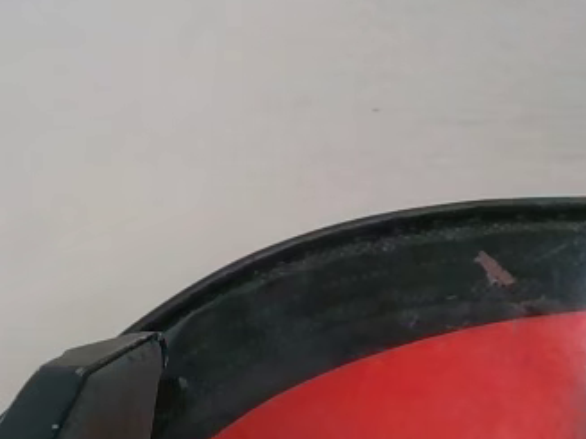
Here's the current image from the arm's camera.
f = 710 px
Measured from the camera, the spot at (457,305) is 11.8 cm away.
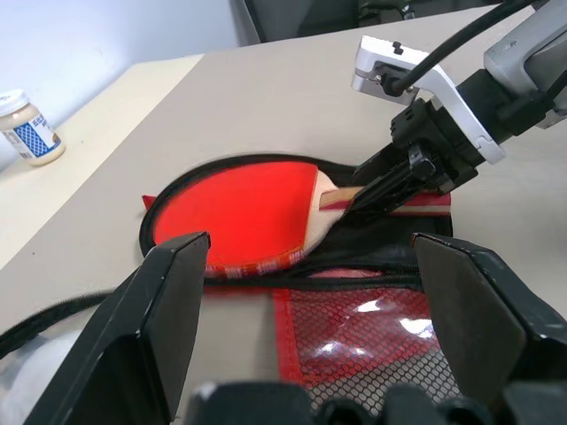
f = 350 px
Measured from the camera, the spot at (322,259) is 26.5 cm away.
